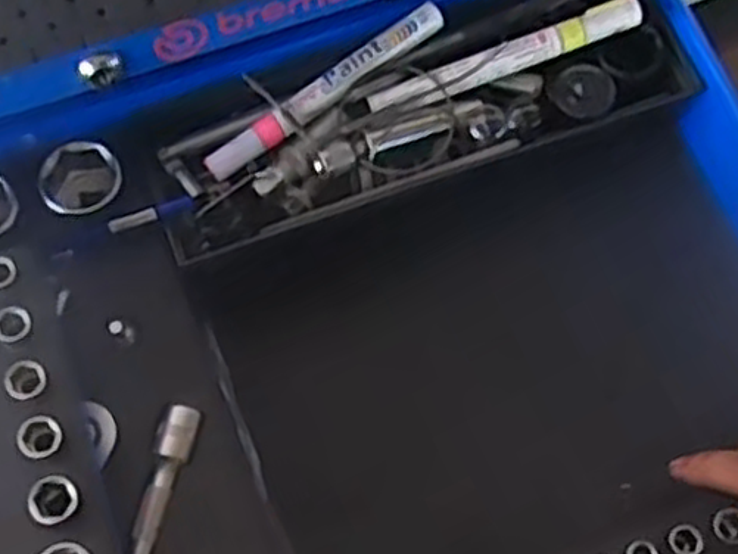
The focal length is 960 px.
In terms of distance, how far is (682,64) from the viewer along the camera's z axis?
0.53m

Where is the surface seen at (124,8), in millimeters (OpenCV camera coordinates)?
(-110, -119, 442)

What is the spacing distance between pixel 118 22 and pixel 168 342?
0.15m

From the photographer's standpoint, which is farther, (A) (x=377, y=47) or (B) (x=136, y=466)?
(A) (x=377, y=47)

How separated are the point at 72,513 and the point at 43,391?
0.06m

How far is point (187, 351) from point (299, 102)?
13.8 centimetres

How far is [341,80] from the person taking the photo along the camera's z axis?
506 mm

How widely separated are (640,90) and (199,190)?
0.23 meters

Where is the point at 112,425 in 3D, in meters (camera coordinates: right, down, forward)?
(-0.122, 0.070, 0.444)

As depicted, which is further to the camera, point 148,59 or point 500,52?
point 500,52

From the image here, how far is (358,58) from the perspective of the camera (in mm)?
506

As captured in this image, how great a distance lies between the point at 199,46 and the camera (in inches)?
18.51

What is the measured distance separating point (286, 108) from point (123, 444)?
0.616 feet

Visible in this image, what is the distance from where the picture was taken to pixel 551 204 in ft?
1.68

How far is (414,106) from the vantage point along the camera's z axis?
0.51 meters

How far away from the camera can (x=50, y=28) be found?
0.43 m

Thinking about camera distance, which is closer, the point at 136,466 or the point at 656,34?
the point at 136,466

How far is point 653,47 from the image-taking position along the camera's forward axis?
0.53 meters

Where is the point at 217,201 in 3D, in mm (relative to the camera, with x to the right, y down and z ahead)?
(-79, -38, 502)

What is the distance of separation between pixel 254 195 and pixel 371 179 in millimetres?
61

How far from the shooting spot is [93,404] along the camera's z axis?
0.45 metres
